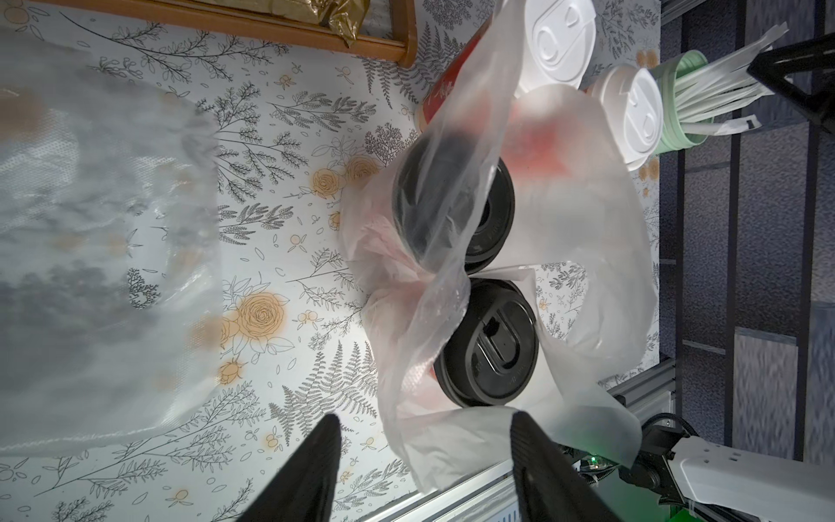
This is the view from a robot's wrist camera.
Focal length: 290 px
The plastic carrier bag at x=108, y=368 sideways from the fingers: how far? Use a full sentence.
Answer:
Seen from the wrist camera, the plastic carrier bag at x=108, y=368 is offset from the fingertips by 258 millimetres to the left.
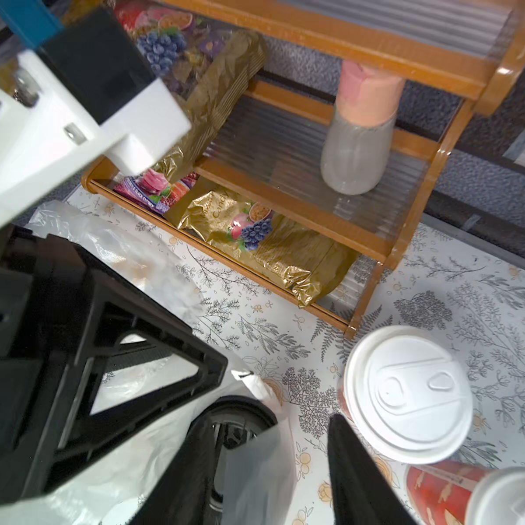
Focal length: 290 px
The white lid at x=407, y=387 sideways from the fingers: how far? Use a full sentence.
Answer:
Seen from the wrist camera, the white lid at x=407, y=387 is offset from the fingertips by 99 millimetres to the right.
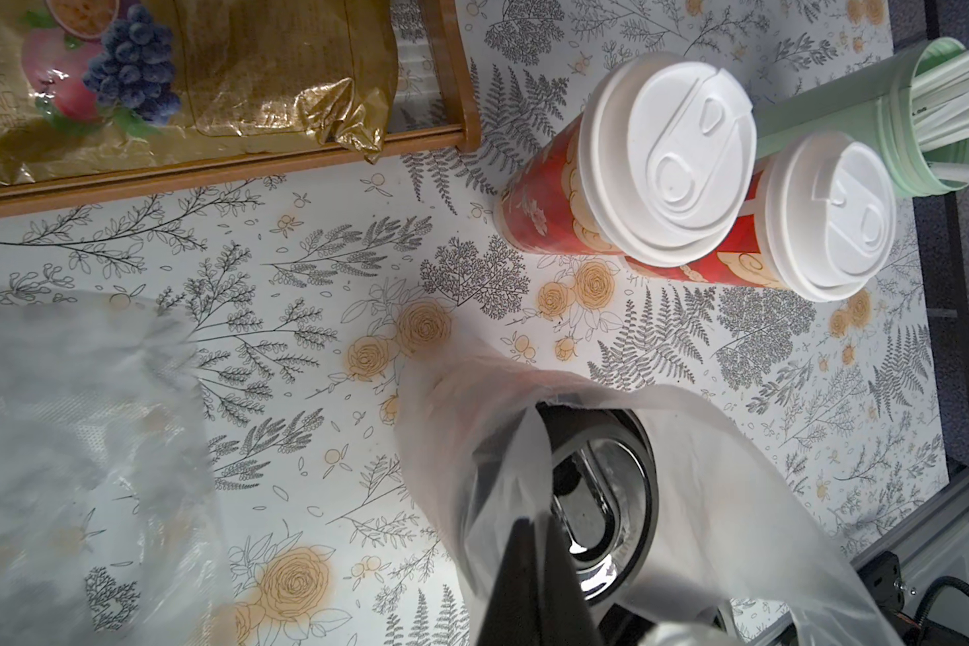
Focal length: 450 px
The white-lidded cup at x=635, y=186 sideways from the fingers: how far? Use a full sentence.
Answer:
Seen from the wrist camera, the white-lidded cup at x=635, y=186 is offset from the fingertips by 43 millimetres to the right.
